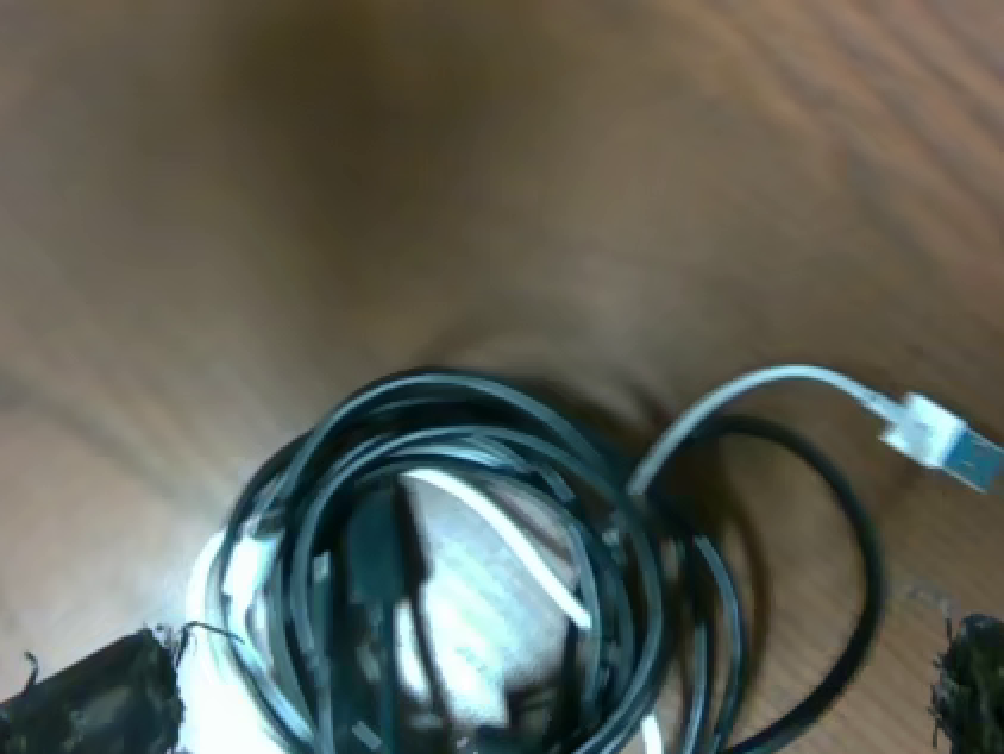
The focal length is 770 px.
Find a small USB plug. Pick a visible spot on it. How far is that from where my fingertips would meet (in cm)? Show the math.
Where the fingertips would meet: at (533, 708), depth ≈ 9.5 cm
Small USB plug: at (931, 436), depth ≈ 18.8 cm
Forward = object depth - fingertip depth = 18.8 - 9.5 = 9.3 cm
Right of the fingertips ≈ 9.7 cm
Down from the fingertips ≈ -3.2 cm
Total distance = sqrt(forward^2 + right^2 + down^2) = sqrt(9.3^2 + 9.7^2 + (-3.2)^2) = 13.8 cm
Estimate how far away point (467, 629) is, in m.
0.210
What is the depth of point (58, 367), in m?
0.232
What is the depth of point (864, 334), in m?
0.193
